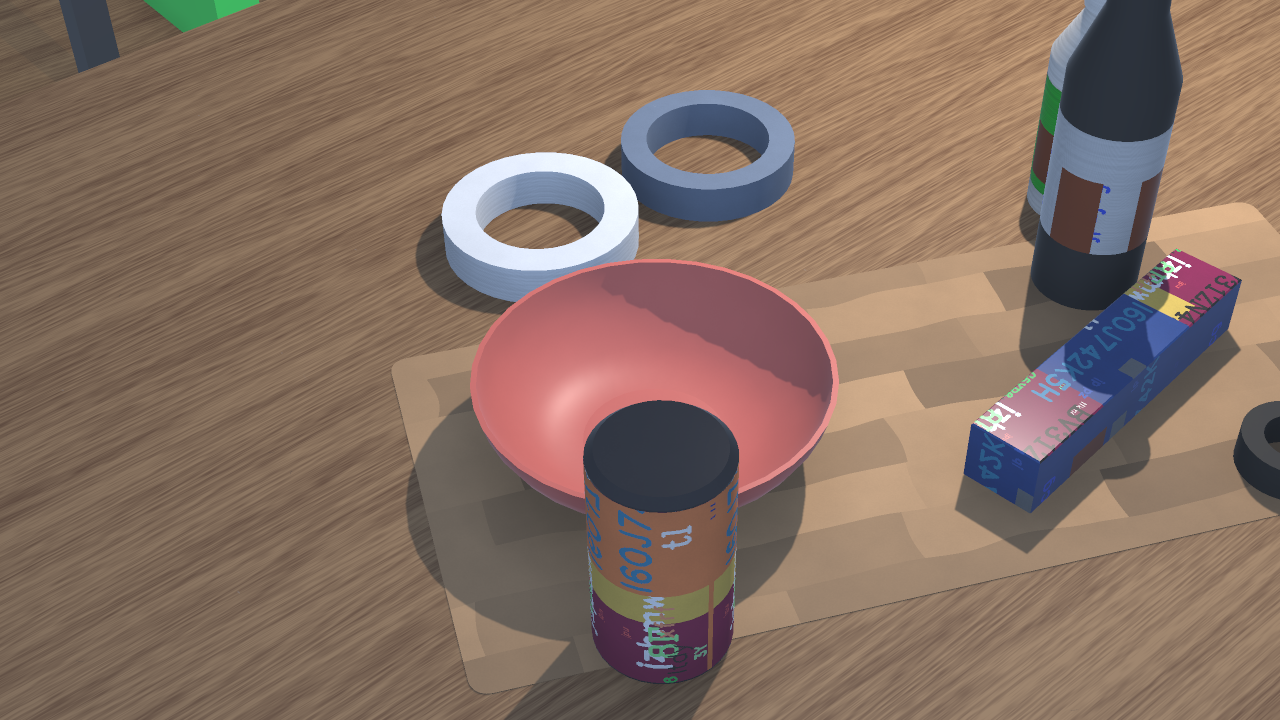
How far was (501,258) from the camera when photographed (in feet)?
3.226

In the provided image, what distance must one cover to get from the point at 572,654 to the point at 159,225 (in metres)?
0.421

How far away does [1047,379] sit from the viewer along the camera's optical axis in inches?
34.72

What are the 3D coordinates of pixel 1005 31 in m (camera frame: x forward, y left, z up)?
(1.203, -0.254, 0.228)

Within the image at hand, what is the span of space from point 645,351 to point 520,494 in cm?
11.6

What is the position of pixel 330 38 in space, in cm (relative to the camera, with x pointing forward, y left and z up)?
(120.8, 21.6, 22.5)

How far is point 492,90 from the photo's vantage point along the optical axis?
115.6 cm

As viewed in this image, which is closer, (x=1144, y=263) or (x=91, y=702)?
(x=91, y=702)

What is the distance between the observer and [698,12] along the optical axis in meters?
1.228

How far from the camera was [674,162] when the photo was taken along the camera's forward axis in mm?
1092

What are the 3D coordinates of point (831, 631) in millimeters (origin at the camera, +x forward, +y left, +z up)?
(809, -90, -127)

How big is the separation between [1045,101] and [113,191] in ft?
1.870

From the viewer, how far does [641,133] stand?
3.524 ft

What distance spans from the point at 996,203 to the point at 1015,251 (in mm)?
48

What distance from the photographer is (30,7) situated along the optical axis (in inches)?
115.08

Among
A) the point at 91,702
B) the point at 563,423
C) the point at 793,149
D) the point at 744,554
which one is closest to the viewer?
the point at 91,702

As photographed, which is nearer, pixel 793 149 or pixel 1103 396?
pixel 1103 396

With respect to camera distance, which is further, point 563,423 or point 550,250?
point 550,250

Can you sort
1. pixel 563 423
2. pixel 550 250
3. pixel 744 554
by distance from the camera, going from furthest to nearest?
pixel 550 250, pixel 563 423, pixel 744 554

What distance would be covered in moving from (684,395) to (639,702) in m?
0.199

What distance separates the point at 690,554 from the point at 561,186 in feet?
1.249

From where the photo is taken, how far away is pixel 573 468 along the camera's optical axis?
0.884 metres

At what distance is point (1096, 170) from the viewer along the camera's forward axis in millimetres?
917
